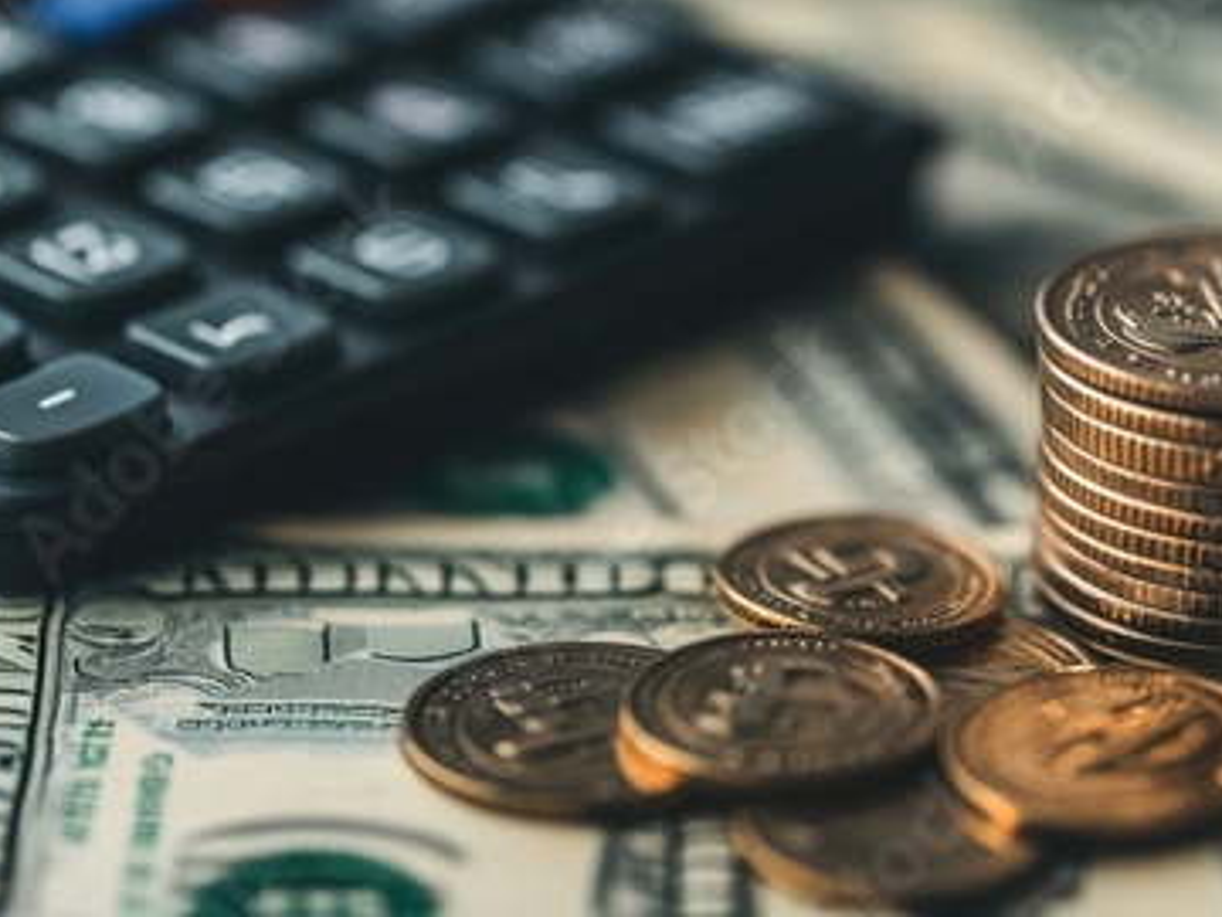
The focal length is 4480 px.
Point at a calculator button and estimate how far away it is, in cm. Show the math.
Location: (721, 120)
Endpoints: (609, 134), (836, 110)
Size in pixels = sqrt((836 - 609)**2 + (134 - 110)**2) = 228 px
Physical size ~ 1.5 cm
Depth = focal length * physical size / size in pixels = 4480 * 1.5 / 228 = 29.5 cm
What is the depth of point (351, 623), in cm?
25.1
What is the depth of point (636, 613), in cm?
25.2
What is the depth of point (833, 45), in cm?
34.4
